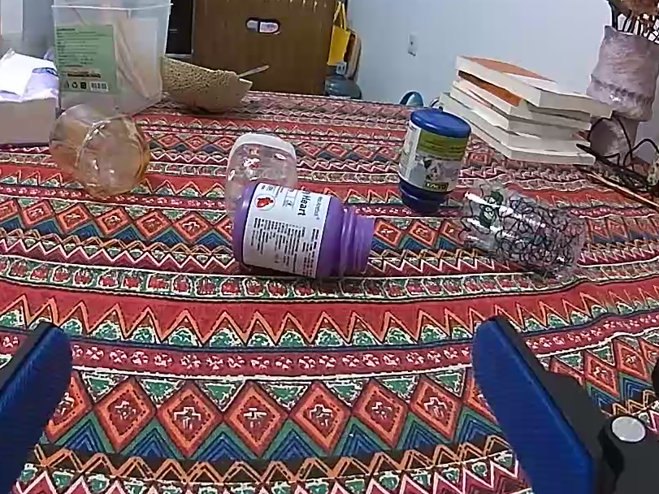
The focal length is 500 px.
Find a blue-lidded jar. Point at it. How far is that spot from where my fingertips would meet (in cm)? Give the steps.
Where the fingertips would meet: pixel (268, 314), depth ≈ 13.1 cm
Blue-lidded jar: pixel (435, 146), depth ≈ 45.4 cm
Forward = object depth - fingertip depth = 45.4 - 13.1 = 32.3 cm
Right of the fingertips ≈ 15.6 cm
Down from the fingertips ≈ -7.0 cm
Straight-line distance = √(forward² + right² + down²) = √(32.3² + 15.6² + (-7.0)²) = 36.5 cm
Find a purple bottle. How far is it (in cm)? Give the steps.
Location: (290, 230)
Edge pixels: (233, 221), (371, 242)
Size in the image = √((371 - 233)² + (242 - 221)²) = 140 px
Physical size ≈ 9.9 cm
Distance = focal length × physical size / size in the image = 500 × 9.9 / 140 = 35.4 cm
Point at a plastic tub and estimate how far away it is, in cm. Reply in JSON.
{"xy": [110, 40], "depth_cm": 65.8}
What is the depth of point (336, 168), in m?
0.586
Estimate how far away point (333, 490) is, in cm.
20.8
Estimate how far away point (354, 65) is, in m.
2.908
